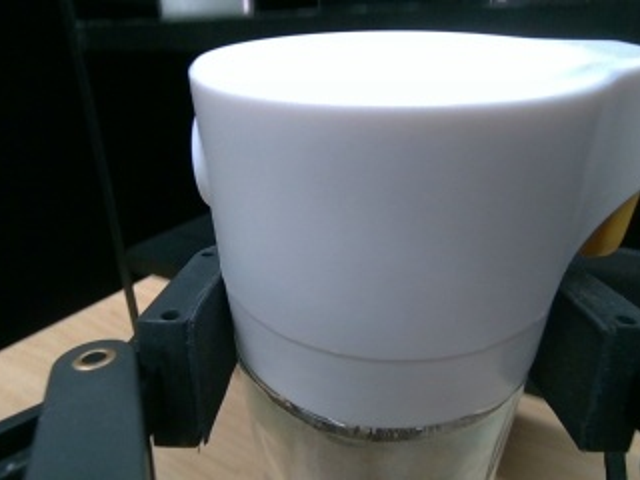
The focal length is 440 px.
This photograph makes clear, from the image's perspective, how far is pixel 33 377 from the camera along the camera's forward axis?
15.03 inches

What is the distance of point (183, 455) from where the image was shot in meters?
0.308

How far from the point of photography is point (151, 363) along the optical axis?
0.071m

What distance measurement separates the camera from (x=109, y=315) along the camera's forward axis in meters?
0.467

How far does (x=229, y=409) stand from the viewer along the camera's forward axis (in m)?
0.346

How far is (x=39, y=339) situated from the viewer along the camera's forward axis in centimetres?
43.2

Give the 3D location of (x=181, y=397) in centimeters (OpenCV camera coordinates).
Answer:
(-2.3, 2.6, 7.3)

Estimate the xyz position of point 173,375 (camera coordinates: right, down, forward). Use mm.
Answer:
(-24, 22, 72)

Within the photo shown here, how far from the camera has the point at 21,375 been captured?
0.386 m

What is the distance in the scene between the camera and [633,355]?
66mm

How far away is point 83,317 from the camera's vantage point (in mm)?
463

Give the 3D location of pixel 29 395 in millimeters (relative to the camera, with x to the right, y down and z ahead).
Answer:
(-237, 127, 363)
